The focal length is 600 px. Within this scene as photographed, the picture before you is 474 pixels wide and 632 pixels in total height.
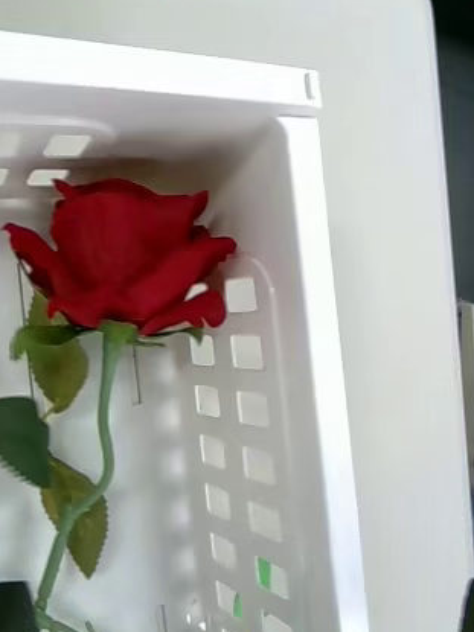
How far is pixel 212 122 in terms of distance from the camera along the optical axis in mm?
217

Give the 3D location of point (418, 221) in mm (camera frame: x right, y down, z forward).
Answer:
(124, -65, 410)

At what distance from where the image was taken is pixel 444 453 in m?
0.418

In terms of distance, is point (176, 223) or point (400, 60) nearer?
point (176, 223)

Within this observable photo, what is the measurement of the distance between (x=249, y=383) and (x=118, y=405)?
0.076 metres

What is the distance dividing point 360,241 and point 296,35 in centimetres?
13.3

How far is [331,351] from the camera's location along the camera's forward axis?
0.232 meters

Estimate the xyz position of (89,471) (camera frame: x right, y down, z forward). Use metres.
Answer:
(-0.072, 0.076, 0.292)

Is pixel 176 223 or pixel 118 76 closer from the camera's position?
pixel 118 76

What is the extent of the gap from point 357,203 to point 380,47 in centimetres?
11.0

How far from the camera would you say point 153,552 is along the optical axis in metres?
0.304

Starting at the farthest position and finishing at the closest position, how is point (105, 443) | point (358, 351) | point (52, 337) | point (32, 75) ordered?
1. point (358, 351)
2. point (105, 443)
3. point (52, 337)
4. point (32, 75)

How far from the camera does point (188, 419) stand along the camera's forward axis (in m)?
0.307

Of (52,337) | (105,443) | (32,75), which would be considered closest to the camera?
(32,75)

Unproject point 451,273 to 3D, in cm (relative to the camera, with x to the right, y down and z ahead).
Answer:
(15.3, -3.0, 42.6)

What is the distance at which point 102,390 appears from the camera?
0.267 metres

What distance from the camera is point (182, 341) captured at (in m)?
0.304

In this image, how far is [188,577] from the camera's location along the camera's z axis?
1.025 ft

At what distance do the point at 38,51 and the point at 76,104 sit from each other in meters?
0.020

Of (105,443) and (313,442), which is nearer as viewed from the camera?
(313,442)

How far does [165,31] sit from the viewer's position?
1.050 ft

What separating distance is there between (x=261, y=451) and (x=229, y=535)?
57mm

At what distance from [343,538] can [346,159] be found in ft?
0.788
